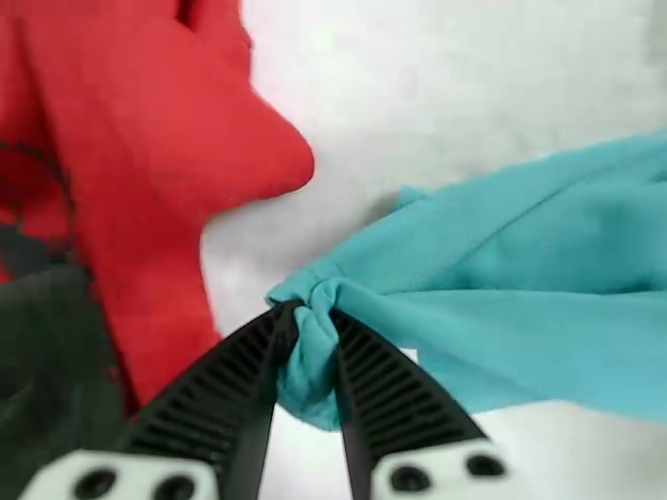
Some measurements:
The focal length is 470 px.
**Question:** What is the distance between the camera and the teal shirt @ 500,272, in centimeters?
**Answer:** I'd say 15.9 cm.

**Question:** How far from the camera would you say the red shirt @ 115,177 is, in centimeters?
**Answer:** The camera is 13.1 cm from the red shirt @ 115,177.

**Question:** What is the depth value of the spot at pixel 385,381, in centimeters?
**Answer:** About 9.9 cm from the camera.

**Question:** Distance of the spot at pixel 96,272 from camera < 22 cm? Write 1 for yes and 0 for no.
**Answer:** 1

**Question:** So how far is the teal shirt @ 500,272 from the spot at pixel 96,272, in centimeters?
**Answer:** It comes to 13.1 cm.

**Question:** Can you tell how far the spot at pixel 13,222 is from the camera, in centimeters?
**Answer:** I'd say 16.8 cm.

